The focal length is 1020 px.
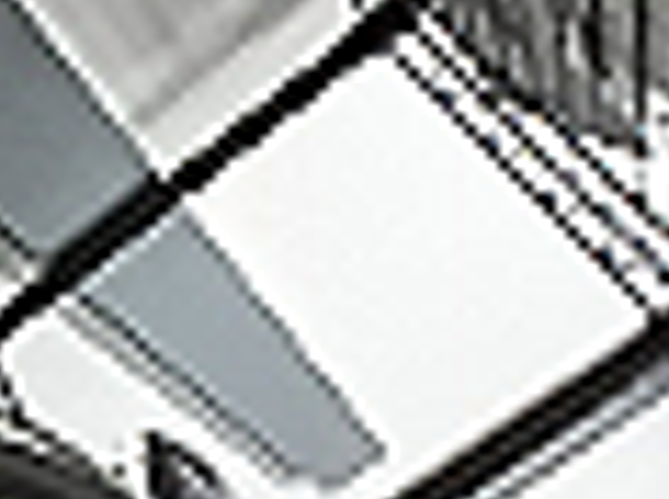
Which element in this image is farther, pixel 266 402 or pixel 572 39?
pixel 266 402

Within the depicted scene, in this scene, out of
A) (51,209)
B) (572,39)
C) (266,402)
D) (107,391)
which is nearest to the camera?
(572,39)

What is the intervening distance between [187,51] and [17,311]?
25.3cm

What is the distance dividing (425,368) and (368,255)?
38.0 centimetres

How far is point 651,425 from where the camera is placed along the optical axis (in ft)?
8.613

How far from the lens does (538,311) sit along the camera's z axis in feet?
5.241

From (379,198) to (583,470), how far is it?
1.698 m

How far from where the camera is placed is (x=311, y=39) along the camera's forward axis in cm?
90.3

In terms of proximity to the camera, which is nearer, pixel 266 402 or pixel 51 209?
pixel 51 209

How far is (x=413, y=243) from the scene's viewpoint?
4.041 ft

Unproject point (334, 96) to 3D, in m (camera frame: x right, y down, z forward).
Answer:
(-0.005, -0.137, 0.962)

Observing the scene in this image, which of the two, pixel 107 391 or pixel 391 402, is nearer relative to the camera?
pixel 107 391

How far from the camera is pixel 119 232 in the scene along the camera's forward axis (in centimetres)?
82.6

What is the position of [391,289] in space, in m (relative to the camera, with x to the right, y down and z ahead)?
(0.062, 0.049, 1.279)

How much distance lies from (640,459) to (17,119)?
2.415m

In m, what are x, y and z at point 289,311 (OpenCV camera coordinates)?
(-0.054, 0.071, 1.189)

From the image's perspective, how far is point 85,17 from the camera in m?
0.740

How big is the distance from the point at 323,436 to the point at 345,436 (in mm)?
56

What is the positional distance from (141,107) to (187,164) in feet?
0.204

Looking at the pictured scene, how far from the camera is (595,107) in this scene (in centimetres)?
64.3

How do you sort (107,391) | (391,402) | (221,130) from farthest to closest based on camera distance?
1. (391,402)
2. (107,391)
3. (221,130)

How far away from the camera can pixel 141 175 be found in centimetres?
82.7

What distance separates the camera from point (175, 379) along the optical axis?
113.6 cm
